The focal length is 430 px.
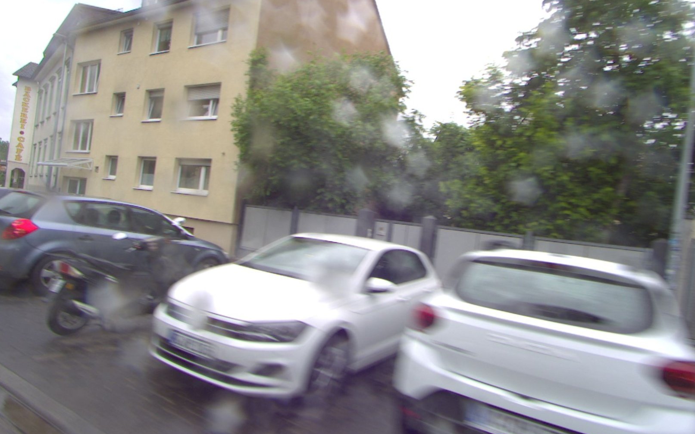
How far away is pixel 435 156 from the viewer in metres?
11.9

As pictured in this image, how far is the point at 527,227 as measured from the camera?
1004cm

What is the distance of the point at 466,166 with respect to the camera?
13.3 m

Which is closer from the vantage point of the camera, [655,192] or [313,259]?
[313,259]

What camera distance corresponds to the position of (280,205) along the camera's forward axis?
44.5 ft

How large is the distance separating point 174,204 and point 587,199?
44.9 ft

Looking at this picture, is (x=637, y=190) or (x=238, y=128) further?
(x=238, y=128)

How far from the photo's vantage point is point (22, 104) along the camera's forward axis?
46736mm

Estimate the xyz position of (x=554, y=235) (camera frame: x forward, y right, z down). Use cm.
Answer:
(925, 461, 41)

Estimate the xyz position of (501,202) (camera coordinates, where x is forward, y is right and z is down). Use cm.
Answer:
(1036, 382, -33)

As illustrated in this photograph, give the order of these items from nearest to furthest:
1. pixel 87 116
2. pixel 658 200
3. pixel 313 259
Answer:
pixel 313 259, pixel 658 200, pixel 87 116

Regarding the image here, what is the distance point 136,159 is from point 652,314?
18865 millimetres

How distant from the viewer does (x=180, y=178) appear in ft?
54.3

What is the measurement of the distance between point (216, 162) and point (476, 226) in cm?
906

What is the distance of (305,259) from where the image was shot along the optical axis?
546cm

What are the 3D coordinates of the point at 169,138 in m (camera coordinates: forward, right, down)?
(16.69, -6.76, -2.88)

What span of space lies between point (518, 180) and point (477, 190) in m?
1.35

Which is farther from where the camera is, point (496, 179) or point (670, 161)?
point (496, 179)

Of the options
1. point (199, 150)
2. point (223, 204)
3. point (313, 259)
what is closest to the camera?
point (313, 259)

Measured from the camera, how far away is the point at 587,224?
30.3 ft

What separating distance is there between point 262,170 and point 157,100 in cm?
846

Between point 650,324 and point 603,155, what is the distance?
865 cm

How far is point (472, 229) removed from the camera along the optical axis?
10.9 meters
